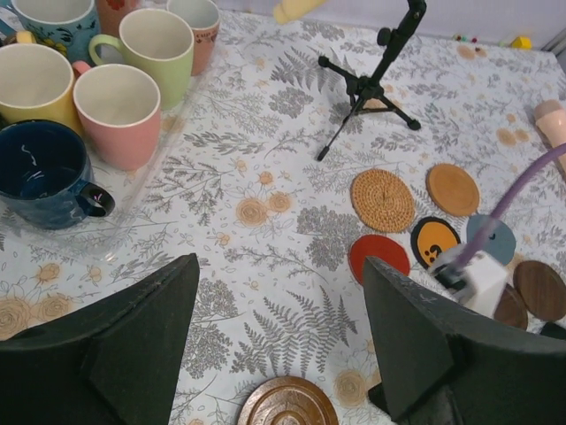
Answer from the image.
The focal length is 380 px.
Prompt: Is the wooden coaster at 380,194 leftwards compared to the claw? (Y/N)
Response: N.

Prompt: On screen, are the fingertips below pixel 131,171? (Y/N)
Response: Y.

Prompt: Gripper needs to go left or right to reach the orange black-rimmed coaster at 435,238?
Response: Right.

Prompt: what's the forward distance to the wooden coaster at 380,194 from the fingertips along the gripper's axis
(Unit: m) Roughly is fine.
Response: 0.29 m.

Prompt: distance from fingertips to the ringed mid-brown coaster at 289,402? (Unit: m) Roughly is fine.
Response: 0.30 m.

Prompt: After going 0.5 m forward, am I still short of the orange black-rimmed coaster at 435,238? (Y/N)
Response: N.

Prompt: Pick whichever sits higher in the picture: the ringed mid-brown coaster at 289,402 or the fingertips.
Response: The fingertips.

